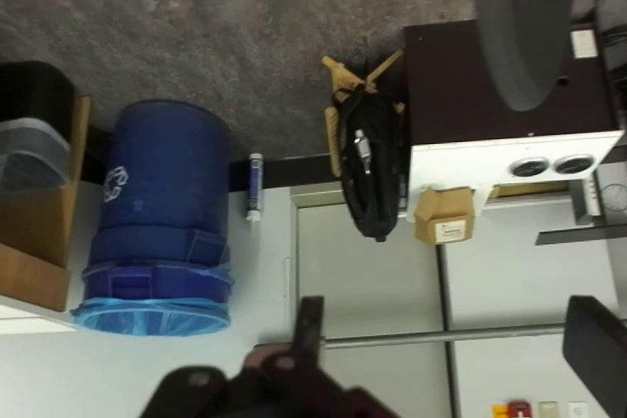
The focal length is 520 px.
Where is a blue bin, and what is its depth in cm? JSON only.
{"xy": [164, 212], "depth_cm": 212.9}
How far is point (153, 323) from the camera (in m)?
2.19
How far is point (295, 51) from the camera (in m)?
2.00
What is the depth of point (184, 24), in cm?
183.7
